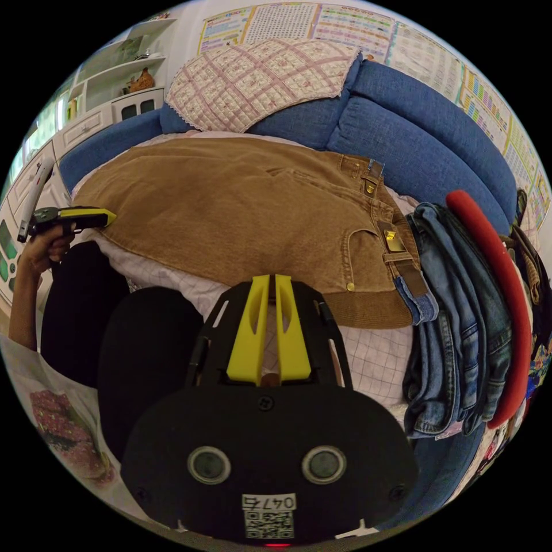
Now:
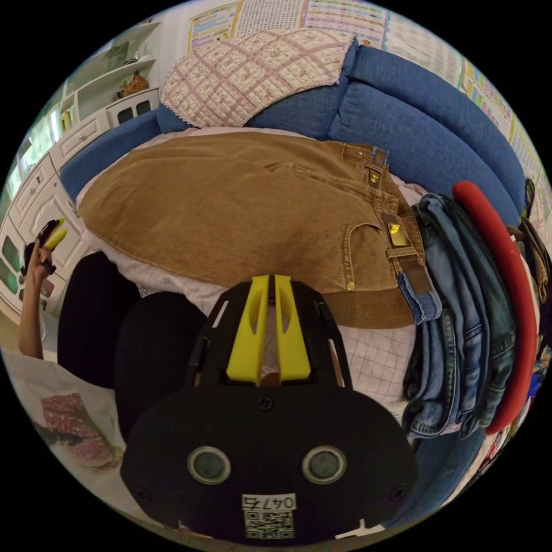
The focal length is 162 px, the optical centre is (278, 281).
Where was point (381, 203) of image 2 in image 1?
[377, 212]
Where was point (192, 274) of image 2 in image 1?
[190, 269]
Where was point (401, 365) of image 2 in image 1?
[400, 367]
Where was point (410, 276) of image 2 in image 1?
[407, 279]
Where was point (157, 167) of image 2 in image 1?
[158, 164]
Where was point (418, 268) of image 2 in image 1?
[414, 272]
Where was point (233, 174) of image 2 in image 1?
[235, 175]
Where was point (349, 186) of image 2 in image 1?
[347, 194]
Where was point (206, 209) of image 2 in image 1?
[207, 206]
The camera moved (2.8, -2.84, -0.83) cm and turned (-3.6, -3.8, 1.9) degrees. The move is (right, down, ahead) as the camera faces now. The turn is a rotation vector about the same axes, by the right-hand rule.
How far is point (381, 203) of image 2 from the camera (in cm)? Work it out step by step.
Match in image 1: (377, 212)
Lens distortion: too large to triangulate
Depth ~ 54.4 cm
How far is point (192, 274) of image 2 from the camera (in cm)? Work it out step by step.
Match in image 1: (190, 269)
Lens distortion: too large to triangulate
Depth ~ 37.6 cm
